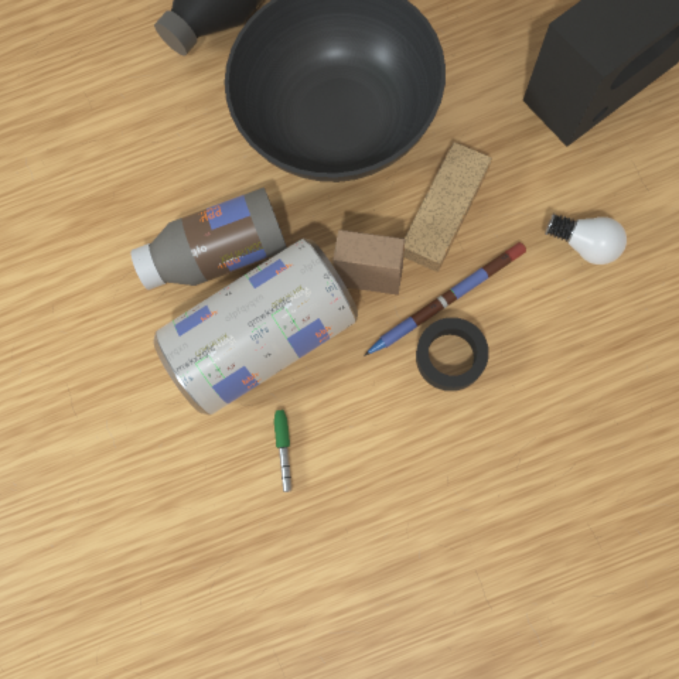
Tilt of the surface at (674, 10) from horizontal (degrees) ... 0
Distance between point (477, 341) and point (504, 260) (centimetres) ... 6
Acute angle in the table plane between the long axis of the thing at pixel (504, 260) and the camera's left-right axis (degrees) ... 34
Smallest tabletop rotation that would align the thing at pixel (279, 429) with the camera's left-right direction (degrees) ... 83
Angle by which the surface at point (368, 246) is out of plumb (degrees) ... 90
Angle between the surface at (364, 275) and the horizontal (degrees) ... 90
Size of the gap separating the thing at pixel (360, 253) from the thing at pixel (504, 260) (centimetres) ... 2
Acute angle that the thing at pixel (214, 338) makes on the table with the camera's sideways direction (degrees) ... 33
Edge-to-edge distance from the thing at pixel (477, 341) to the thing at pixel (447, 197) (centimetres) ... 4
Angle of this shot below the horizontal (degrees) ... 77
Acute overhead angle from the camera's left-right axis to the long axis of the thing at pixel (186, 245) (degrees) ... 20
